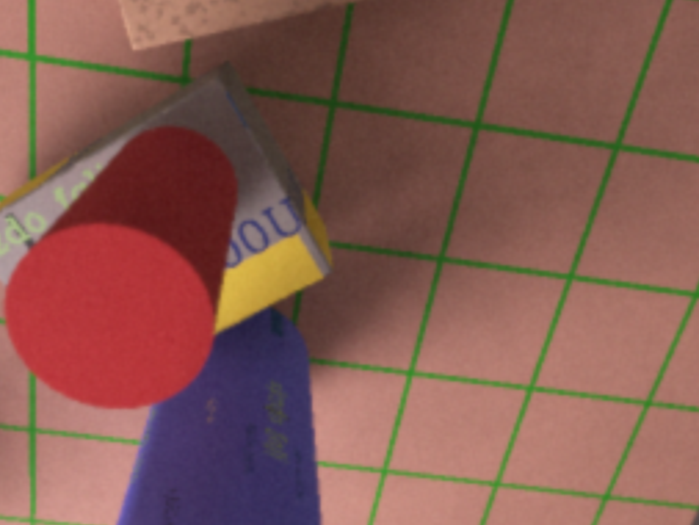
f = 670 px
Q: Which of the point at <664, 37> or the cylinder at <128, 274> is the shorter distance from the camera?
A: The cylinder at <128, 274>.
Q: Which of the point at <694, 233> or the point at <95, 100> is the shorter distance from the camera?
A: The point at <95, 100>.
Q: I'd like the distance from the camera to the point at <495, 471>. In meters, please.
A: 0.287 meters.
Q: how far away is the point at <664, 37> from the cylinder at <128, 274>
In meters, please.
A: 0.192 meters.
